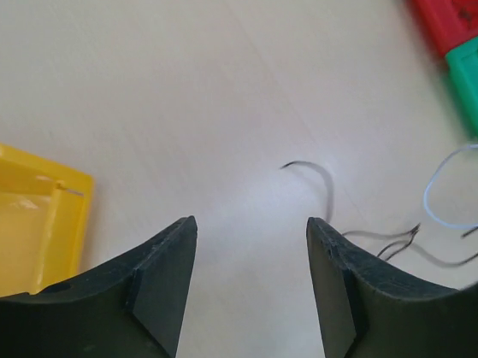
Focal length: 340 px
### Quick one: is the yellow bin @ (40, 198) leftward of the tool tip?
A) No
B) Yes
B

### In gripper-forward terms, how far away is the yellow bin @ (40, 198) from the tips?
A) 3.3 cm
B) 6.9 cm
B

